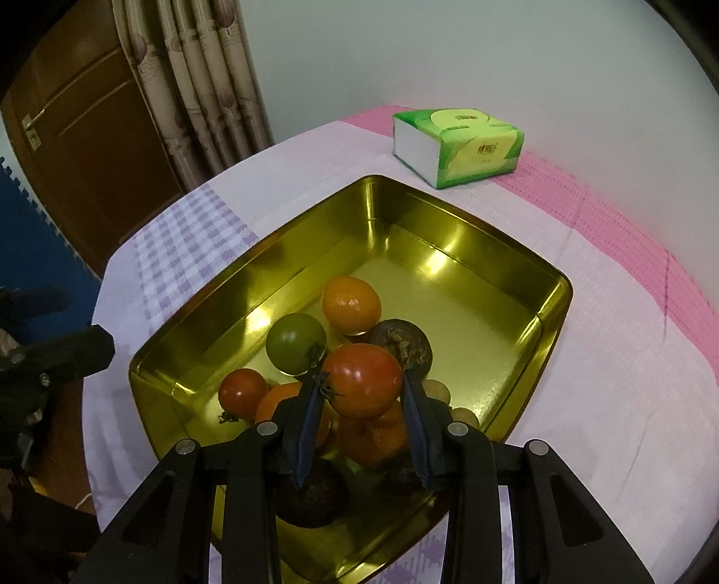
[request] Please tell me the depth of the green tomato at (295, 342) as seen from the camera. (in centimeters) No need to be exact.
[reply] 15
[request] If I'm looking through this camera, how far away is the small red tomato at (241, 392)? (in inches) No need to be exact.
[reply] 5
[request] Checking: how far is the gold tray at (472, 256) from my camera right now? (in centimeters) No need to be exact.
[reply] 19
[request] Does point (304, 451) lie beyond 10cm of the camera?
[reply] nope
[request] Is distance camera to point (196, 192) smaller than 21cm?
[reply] nope
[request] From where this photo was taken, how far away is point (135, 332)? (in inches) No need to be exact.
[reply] 8
